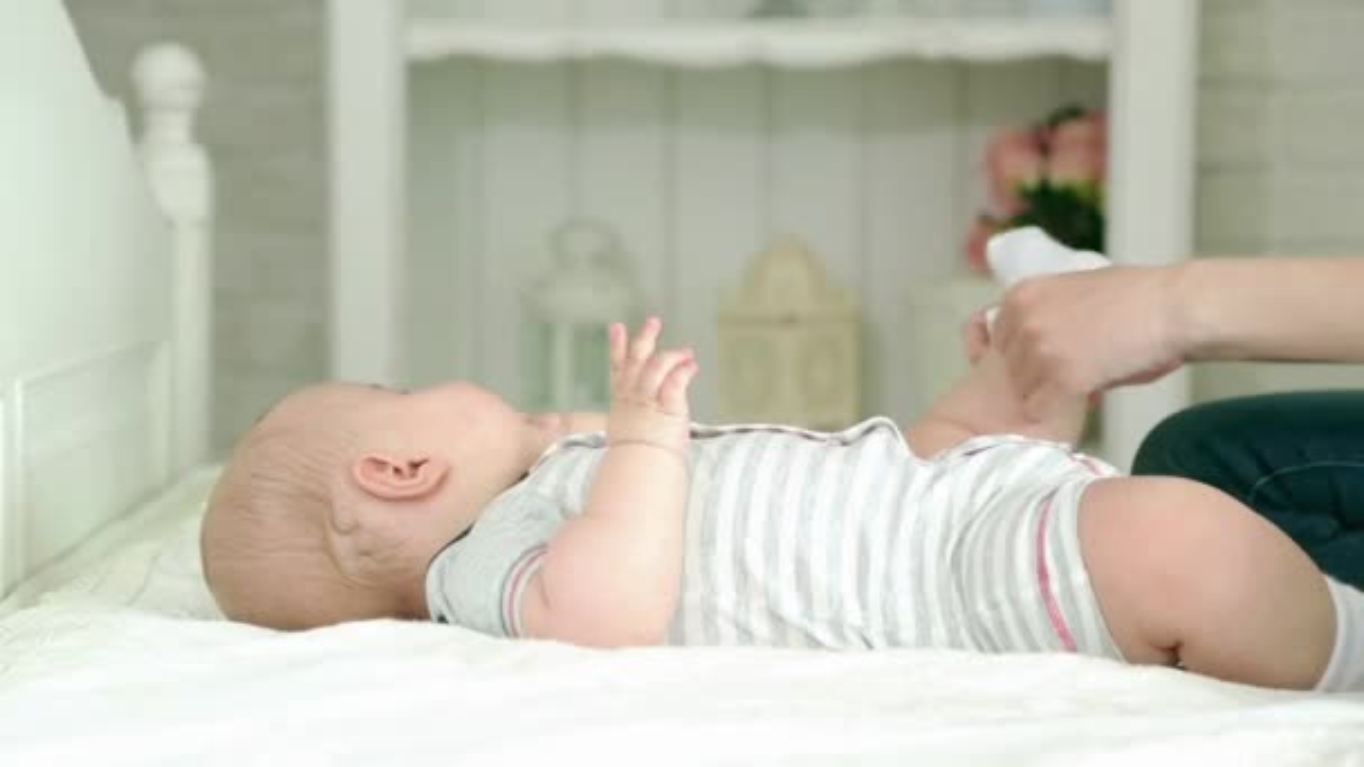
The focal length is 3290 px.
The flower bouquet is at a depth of 3.5 meters.
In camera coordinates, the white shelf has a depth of 3.4 meters.
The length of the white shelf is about 0.7 meters.
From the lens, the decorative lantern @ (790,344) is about 3.6 meters away.
